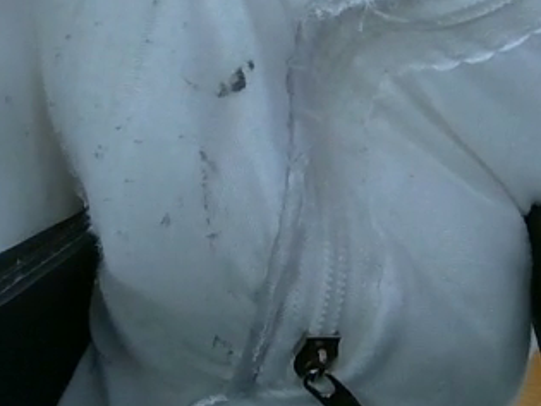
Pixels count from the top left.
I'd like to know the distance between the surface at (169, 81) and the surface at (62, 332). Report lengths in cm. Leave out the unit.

4.7

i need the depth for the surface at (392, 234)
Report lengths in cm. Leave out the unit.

11.7

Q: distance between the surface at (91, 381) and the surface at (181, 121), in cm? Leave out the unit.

5.2

